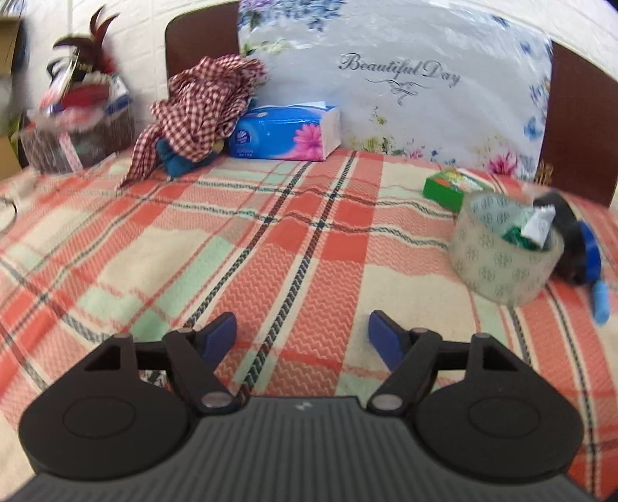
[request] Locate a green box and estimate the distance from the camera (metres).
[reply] (x=450, y=186), 0.24 m
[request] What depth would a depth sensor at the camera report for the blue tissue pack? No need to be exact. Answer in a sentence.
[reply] From the lens, the blue tissue pack is about 0.33 m away.
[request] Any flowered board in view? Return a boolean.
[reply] true
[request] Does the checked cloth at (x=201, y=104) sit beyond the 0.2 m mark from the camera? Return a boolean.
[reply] true
